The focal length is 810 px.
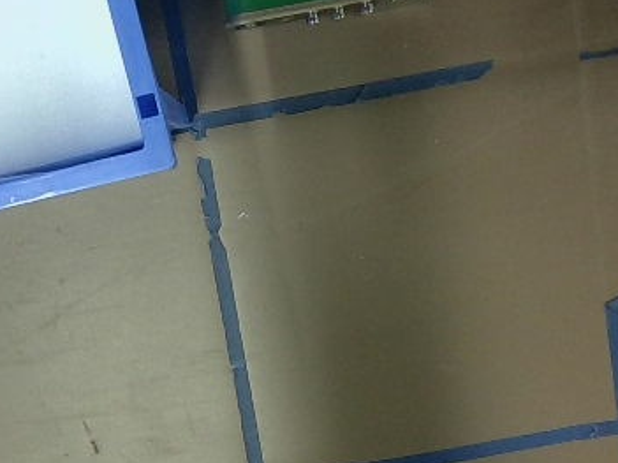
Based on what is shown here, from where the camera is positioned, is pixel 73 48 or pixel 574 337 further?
pixel 574 337

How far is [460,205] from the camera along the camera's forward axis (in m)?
0.519

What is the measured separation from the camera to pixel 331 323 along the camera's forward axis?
1.718 feet

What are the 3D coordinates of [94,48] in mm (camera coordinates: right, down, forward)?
(-127, -109, 481)

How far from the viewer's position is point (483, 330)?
0.529 m

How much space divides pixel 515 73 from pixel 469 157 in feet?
0.186

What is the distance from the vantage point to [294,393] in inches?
20.77

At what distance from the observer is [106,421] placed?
0.524 m

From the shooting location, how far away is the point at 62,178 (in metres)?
0.367

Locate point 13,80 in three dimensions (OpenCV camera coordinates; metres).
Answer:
(-0.177, -0.091, 0.481)

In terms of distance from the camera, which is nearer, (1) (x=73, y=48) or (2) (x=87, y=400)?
(1) (x=73, y=48)

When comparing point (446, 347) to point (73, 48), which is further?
point (446, 347)

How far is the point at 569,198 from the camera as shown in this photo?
0.522 meters

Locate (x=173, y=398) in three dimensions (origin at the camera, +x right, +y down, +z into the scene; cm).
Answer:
(-8.9, 11.0, 52.4)

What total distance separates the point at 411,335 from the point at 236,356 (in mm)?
113

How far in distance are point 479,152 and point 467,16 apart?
8.1cm

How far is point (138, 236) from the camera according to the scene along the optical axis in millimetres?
511

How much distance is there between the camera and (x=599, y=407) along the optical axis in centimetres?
53.9

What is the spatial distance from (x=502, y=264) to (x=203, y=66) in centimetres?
22.4

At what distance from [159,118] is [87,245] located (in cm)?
15.5

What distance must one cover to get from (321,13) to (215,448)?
0.281 m
